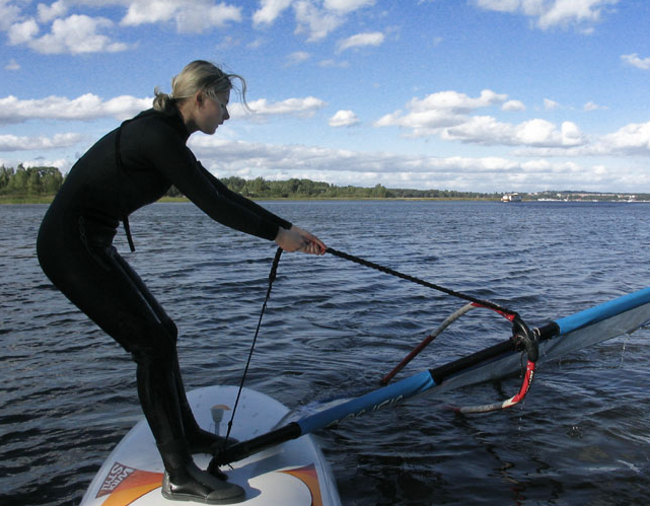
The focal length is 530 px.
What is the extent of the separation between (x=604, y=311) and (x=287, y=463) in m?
3.41

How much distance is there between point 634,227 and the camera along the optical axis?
49.2 m

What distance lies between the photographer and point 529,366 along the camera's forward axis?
182 inches

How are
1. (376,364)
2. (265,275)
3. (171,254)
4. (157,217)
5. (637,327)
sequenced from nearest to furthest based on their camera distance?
(637,327) → (376,364) → (265,275) → (171,254) → (157,217)

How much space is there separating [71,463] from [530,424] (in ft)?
15.5

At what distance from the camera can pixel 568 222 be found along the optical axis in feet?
190

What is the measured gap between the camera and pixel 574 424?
5.78 meters

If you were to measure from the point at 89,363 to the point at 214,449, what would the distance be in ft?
16.7

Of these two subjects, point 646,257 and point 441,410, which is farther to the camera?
point 646,257

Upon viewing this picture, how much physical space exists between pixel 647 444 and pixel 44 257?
5.67m

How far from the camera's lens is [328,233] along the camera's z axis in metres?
35.0

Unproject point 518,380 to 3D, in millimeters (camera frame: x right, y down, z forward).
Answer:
(2575, 1699, 7063)

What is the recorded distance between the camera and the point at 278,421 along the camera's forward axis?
434 cm

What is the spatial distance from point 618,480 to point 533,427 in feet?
3.65

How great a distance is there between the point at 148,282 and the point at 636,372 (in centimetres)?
1212

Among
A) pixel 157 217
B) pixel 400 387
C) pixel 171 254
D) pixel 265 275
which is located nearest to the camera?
pixel 400 387

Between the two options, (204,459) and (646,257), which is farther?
(646,257)

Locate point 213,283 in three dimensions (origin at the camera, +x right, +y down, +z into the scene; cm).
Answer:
(-314, 86, 1497)

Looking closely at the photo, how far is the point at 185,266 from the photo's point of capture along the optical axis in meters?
18.5

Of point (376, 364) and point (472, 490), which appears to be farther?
point (376, 364)

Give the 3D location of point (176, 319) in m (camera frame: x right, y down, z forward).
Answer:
(-2.96, 1.34, 10.66)

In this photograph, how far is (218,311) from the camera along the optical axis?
450 inches

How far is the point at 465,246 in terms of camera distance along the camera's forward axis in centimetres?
2617
